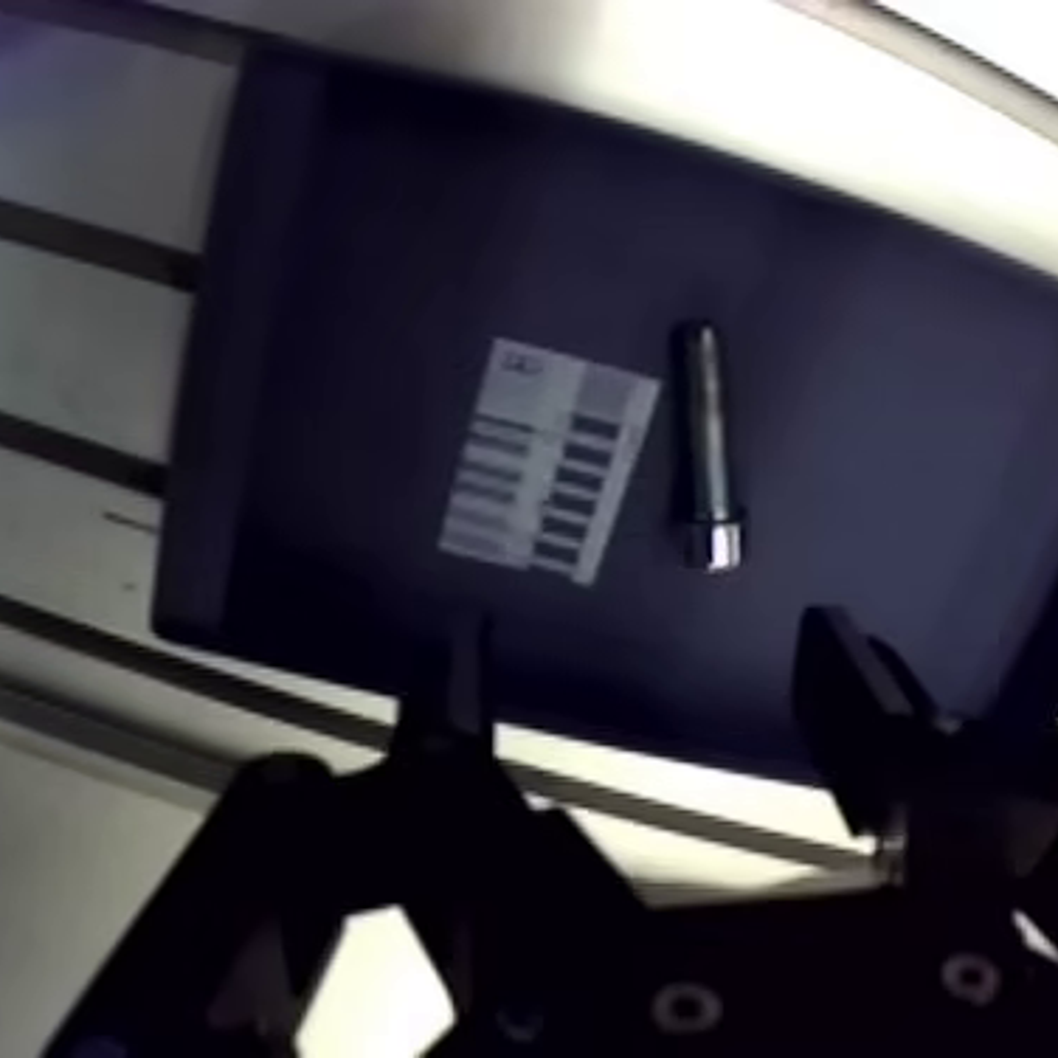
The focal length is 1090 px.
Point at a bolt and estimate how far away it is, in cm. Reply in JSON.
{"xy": [704, 445], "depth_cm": 21.7}
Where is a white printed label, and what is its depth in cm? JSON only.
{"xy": [541, 460], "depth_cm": 23.0}
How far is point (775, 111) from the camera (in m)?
0.201
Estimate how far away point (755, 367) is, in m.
0.220
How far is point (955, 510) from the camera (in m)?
0.232
